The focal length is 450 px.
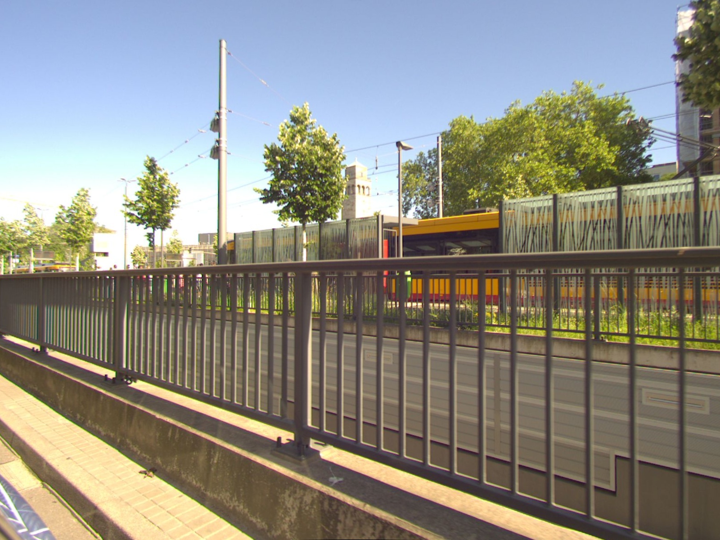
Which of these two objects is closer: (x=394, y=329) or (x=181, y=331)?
(x=394, y=329)

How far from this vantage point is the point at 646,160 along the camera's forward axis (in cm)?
4601

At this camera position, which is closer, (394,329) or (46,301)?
(46,301)

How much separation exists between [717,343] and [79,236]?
28.8 meters

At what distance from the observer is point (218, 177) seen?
1630 centimetres

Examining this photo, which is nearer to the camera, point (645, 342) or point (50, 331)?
point (50, 331)

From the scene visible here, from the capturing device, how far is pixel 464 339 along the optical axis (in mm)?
7948

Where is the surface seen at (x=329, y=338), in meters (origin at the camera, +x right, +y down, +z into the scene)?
(-0.70, 1.49, 10.13)

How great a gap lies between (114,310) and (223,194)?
1306cm

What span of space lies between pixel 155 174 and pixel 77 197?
10.3m

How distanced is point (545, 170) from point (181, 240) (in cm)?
3882

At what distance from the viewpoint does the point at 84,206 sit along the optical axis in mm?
26288

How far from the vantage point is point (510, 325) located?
28.1ft

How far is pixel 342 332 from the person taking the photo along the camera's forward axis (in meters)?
9.83

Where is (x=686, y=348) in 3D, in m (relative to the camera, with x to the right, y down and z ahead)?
(4.28, 1.00, 5.89)

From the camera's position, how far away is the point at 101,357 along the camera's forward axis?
1931cm

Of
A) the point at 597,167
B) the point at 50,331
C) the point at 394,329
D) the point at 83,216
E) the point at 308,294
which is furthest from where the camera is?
the point at 597,167

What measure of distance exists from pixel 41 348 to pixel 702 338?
8862 millimetres

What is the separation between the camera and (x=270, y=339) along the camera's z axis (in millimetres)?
11451

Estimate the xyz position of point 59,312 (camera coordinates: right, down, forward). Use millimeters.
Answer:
(-3428, 469, 5117)

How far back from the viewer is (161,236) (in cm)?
2191

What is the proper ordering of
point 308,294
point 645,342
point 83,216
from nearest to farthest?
1. point 645,342
2. point 308,294
3. point 83,216

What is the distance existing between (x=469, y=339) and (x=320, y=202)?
20.4 ft
